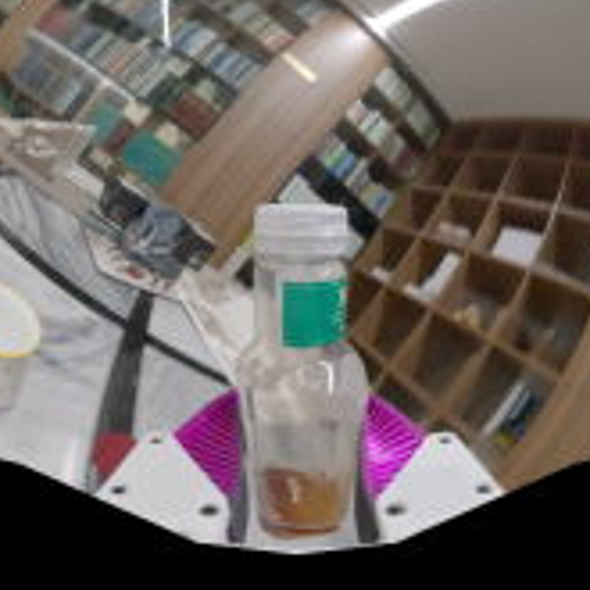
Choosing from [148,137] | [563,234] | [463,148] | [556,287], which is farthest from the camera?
[463,148]

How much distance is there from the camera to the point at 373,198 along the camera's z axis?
2713 millimetres

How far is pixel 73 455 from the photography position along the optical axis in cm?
22.0

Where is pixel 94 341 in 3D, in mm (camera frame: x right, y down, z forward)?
(-317, 80, 419)

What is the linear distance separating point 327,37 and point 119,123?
1.904 metres

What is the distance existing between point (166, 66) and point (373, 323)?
264.7 centimetres

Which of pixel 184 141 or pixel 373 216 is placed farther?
pixel 373 216

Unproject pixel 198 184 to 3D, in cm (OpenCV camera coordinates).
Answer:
(-72.6, -81.8, 215.7)

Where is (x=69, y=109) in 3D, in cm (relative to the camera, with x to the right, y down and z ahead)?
(-177.9, -139.9, 159.7)

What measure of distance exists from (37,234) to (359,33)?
3025 mm

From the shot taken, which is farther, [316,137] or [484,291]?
[316,137]

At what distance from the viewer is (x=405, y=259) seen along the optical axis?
2.331 meters

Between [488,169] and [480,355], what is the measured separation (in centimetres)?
177.1

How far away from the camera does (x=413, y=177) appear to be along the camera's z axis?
275.3 cm

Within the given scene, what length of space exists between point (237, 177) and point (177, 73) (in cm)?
100.8

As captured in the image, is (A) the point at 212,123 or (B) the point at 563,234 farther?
(A) the point at 212,123

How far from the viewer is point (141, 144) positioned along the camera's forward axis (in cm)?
193.5

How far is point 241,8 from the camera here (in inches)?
67.57

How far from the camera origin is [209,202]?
87.45 inches

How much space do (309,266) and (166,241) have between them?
76.0cm

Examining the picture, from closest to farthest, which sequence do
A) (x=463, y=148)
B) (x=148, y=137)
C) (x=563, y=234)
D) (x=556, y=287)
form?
(x=556, y=287) < (x=563, y=234) < (x=148, y=137) < (x=463, y=148)

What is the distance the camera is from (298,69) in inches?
81.95

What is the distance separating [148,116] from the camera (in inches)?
74.29
